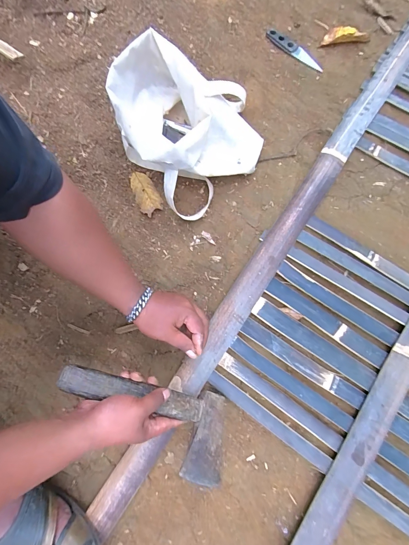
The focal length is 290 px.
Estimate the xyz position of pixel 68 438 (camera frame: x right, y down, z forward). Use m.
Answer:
(-0.157, 0.192, 0.333)

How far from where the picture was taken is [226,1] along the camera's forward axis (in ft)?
2.224

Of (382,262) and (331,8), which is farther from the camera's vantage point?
(331,8)

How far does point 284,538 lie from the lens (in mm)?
457

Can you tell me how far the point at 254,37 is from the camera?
65.9 centimetres

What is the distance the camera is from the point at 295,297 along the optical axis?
529 mm

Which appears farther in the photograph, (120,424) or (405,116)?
(405,116)

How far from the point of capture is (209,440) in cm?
43.7

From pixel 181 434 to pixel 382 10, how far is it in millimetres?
1024

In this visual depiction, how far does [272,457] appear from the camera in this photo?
0.482 m

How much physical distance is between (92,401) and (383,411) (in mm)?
450

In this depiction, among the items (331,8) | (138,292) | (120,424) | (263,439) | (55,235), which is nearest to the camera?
(55,235)

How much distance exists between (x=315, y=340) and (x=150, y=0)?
821 mm

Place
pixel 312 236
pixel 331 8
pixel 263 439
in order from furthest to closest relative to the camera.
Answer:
pixel 331 8
pixel 312 236
pixel 263 439

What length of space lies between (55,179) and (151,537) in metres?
0.543

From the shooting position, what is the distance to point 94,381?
0.401 metres

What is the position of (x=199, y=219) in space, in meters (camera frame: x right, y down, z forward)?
(-0.010, -0.104, 0.568)

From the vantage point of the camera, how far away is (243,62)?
0.639 m

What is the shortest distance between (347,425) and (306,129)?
57.2 centimetres

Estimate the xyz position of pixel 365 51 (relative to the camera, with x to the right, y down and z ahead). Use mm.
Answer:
(373, -510, 667)

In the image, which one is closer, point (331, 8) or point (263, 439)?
point (263, 439)

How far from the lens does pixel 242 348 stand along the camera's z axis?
1.665 ft

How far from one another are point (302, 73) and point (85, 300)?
0.670 m
